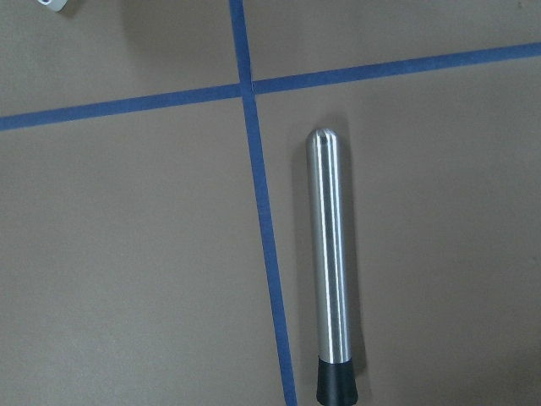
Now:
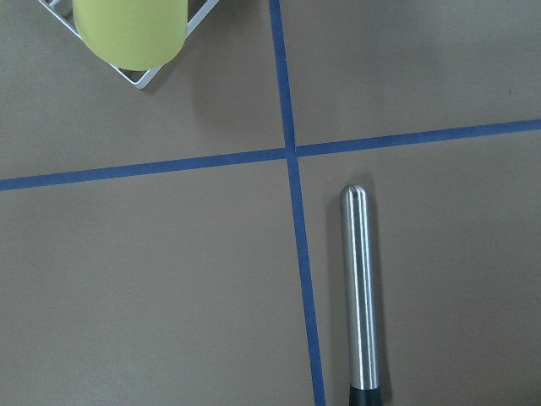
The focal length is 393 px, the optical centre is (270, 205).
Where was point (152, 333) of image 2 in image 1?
[94, 305]
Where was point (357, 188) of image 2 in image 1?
[327, 132]
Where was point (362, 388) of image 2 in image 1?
[331, 362]
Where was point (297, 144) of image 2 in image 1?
[254, 78]
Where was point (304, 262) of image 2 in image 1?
[266, 221]
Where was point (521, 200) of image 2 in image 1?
[525, 143]
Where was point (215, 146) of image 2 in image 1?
[153, 83]
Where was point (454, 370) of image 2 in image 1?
[437, 339]
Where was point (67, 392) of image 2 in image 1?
[5, 369]
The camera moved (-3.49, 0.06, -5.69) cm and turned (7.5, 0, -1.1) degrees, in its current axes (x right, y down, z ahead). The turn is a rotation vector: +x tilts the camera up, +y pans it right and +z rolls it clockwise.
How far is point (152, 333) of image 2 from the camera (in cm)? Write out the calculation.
In image 1: (94, 305)
Lens distortion: small
With the camera's turn undone = (94, 305) rotated by (-7.5, 0, 1.1) degrees = (84, 358)
Parallax in x = 84 - 152 = -68 px
Pixels from centre = 84 - 270 = -186 px
Depth = (focal length · move right - pixels from centre · move ahead) / parallax = (393 · (-3.49) - (-186) · (-5.69)) / (-68) = (-1371.57 - 1058.34) / (-68) = -2429.91 / (-68) = 35.7 cm
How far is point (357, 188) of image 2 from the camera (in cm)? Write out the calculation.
In image 1: (327, 132)
Lens distortion: small
With the camera's turn undone = (327, 132) rotated by (-7.5, 0, 1.1) degrees = (327, 185)
Parallax in x = 327 - 357 = -30 px
Pixels from centre = 327 - 270 = 57 px
Depth = (focal length · move right - pixels from centre · move ahead) / parallax = (393 · (-3.49) - 57 · (-5.69)) / (-30) = (-1371.57 - (-324.33)) / (-30) = -1047.24 / (-30) = 34.9 cm
